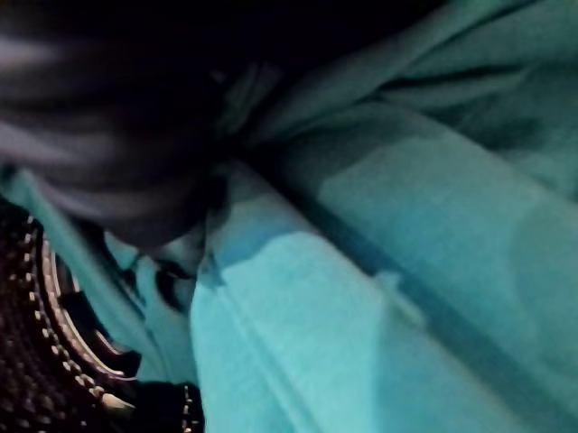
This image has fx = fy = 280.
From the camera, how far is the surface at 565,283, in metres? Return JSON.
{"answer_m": 0.060}
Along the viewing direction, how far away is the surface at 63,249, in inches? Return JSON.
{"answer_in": 4.6}
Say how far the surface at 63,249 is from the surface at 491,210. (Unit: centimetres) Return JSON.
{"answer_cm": 15.0}
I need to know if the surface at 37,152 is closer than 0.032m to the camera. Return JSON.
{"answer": false}
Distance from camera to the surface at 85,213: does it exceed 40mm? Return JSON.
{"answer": true}
